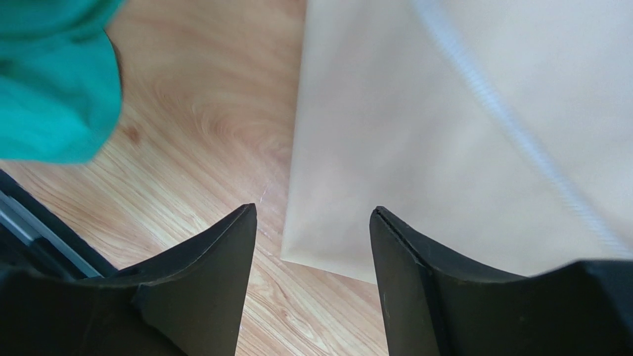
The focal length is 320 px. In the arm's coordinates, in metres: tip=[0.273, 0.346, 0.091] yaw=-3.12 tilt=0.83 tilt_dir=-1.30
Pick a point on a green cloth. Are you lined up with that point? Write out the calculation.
Green cloth: at (60, 85)
Going straight down, the gripper lands at: (339, 193)
Error right in the picture ≈ -0.195 m
Error up in the picture ≈ 0.077 m
Picture right, in the arm's axes = (cos(yaw), sin(yaw)) = (cos(-3.12), sin(-3.12)) = (-1.000, -0.022)
Picture up, in the arm's axes = (-sin(yaw), cos(yaw)) = (0.022, -1.000)
Move = error right · picture right + error up · picture up = -0.195 · (-1.000, -0.022) + 0.077 · (0.022, -1.000) = (0.197, -0.073) m
New position = tip + move = (0.273, 0.346) + (0.197, -0.073) = (0.470, 0.273) m
Length of the move = √(0.197² + (-0.073)²) = 0.210 m
Lined up (within 0.02 m)? 0.210 ≥ 0.02, so no
